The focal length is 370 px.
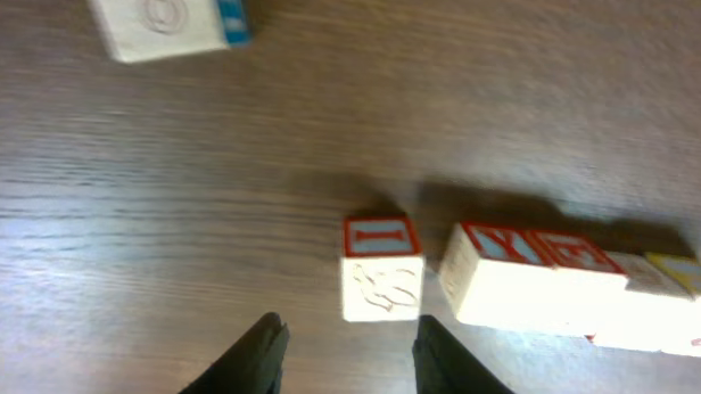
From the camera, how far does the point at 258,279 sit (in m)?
0.171

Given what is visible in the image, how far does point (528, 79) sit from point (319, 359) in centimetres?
16.4

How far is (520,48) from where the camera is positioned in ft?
0.430

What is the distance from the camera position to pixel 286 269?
0.169 meters

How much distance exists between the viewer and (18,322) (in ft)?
0.583

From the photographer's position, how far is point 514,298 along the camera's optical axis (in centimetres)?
14.2

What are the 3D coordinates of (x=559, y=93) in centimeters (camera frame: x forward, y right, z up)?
(13.9, 7.8, 3.9)

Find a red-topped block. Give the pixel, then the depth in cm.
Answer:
(382,267), 13.3 cm

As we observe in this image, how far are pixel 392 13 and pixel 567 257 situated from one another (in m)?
0.114

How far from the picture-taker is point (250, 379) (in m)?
0.066

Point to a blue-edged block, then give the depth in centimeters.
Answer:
(168, 21), 9.6 centimeters

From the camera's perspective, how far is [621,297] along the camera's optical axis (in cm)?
14.3

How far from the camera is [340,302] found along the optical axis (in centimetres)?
17.8

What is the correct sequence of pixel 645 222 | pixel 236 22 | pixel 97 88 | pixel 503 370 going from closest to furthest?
pixel 236 22, pixel 97 88, pixel 645 222, pixel 503 370

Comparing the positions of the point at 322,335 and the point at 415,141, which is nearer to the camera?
the point at 415,141

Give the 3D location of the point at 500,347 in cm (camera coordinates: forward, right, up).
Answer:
(19.5, 7.9, -8.0)

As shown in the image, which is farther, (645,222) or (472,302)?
(645,222)

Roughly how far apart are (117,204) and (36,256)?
50 millimetres

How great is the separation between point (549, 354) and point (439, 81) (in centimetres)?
16.1
